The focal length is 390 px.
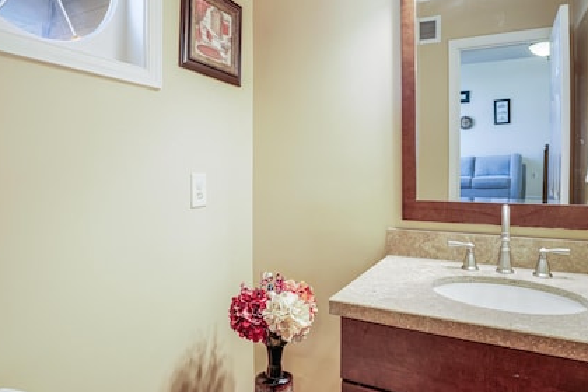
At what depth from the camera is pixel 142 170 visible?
1266mm

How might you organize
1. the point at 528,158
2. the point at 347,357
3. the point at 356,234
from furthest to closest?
the point at 356,234
the point at 528,158
the point at 347,357

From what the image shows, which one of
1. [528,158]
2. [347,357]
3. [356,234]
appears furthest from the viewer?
[356,234]

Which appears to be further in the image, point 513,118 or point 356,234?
point 356,234

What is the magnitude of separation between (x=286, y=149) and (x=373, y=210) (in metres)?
0.47

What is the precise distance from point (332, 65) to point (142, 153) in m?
0.85

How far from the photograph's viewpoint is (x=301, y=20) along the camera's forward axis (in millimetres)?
1676

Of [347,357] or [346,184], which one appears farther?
[346,184]

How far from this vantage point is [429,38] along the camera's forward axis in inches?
57.7

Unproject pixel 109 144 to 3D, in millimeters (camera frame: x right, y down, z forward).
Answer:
(-547, -155, 1159)

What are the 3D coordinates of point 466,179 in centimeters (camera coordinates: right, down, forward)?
(64, -6, 145)

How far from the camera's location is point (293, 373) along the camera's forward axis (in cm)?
179

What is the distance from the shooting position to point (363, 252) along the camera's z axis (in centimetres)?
162

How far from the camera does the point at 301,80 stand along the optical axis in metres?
1.69

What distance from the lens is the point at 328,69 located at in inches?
64.2

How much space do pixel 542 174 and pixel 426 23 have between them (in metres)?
0.69

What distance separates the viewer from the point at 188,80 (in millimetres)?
1434

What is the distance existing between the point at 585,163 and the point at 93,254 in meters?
1.56

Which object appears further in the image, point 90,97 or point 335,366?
point 335,366

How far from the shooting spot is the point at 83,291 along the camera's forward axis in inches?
43.9

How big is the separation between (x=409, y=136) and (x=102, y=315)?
3.95 ft

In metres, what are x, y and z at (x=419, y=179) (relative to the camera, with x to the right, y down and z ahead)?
(0.48, -0.07, 1.50)

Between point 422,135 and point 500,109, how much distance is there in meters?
0.28
